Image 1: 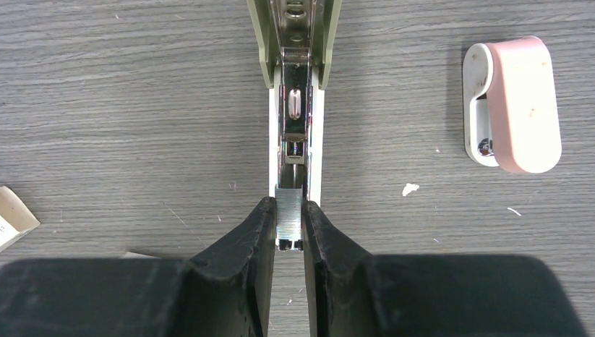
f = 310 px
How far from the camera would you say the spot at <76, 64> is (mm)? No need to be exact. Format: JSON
{"estimate_mm": 176}

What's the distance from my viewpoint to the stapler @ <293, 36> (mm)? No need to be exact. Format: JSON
{"estimate_mm": 120}

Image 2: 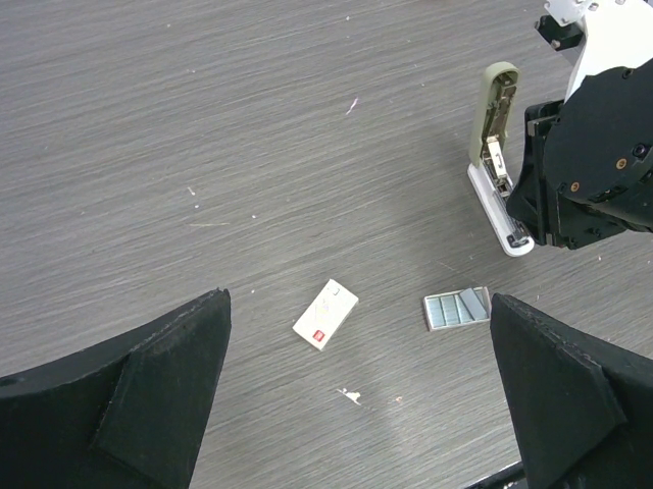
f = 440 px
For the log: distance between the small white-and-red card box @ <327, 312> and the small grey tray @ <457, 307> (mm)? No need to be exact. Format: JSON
{"estimate_mm": 116}

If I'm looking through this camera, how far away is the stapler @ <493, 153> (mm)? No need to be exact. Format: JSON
{"estimate_mm": 394}

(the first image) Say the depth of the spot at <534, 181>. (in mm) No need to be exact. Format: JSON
{"estimate_mm": 183}

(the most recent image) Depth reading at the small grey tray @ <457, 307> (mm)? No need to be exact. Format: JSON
{"estimate_mm": 383}

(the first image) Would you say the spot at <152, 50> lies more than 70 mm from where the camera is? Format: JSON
{"estimate": true}

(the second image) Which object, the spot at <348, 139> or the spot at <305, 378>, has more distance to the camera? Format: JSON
{"estimate": "spot at <348, 139>"}

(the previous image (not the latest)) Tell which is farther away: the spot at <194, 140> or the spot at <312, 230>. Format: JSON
{"estimate": "spot at <194, 140>"}

